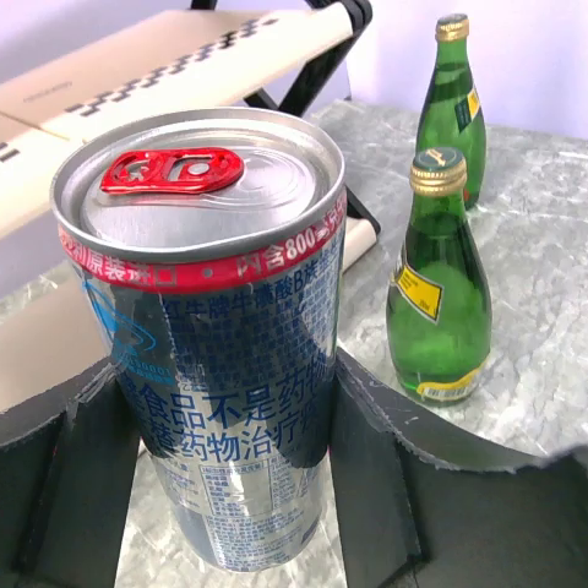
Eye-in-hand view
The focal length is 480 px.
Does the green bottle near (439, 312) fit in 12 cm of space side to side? yes
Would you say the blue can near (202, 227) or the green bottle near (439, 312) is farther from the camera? green bottle
